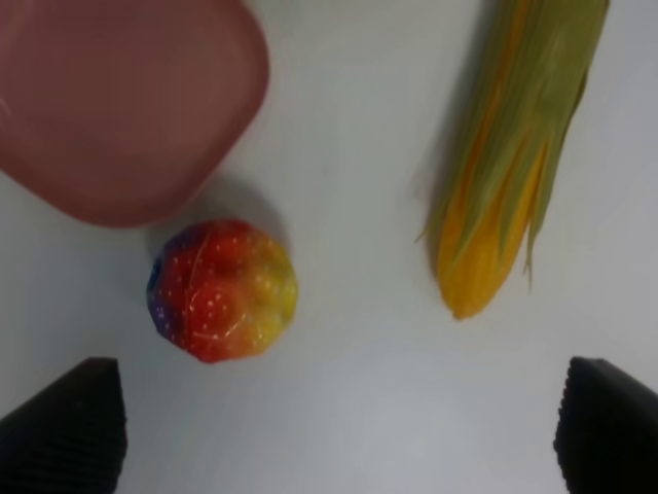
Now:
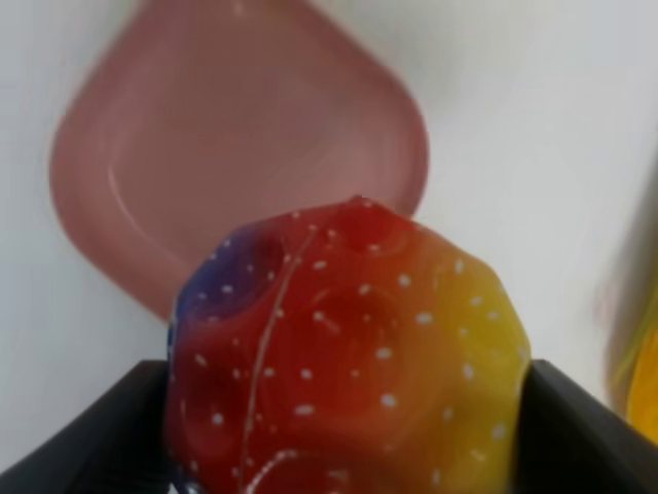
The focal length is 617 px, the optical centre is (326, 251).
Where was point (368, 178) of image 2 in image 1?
[217, 90]
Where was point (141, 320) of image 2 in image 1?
[26, 217]
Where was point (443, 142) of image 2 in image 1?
[277, 58]
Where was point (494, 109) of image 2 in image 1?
[316, 30]
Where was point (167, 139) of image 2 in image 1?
[38, 56]
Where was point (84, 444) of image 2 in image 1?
on the gripper
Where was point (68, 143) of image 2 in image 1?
out of view
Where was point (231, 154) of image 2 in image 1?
[97, 69]
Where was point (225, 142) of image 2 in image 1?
[91, 58]
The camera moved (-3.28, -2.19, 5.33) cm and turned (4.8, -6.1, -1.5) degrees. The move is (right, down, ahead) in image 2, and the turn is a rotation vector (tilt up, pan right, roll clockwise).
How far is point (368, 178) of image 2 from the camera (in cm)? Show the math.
Same point in image 1: (217, 90)
Lens distortion: small
Without the rotation = (217, 90) rotated by (-4.8, 6.1, 1.5) degrees = (289, 144)
Disparity in x = 289 - 368 = -79 px
Pixels from centre = 289 - 326 = -37 px
Depth = (focal length * move right - pixels from centre * move ahead) / disparity = (617 * (-3.28) - (-37) * 5.33) / (-79) = (-2023.76 - (-197.21)) / (-79) = -1826.55 / (-79) = 23.1 cm
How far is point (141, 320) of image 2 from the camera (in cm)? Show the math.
Same point in image 1: (26, 217)
Lens distortion: small
Without the rotation = (26, 217) rotated by (-4.8, 6.1, 1.5) degrees = (104, 262)
Disparity in y = 262 - 320 = -58 px
Pixels from centre = 262 - 251 = 11 px
Depth = (focal length * move down - pixels from centre * move ahead) / disparity = (617 * (-2.19) - 11 * 5.33) / (-58) = (-1351.23 - 58.63) / (-58) = -1409.86 / (-58) = 24.3 cm
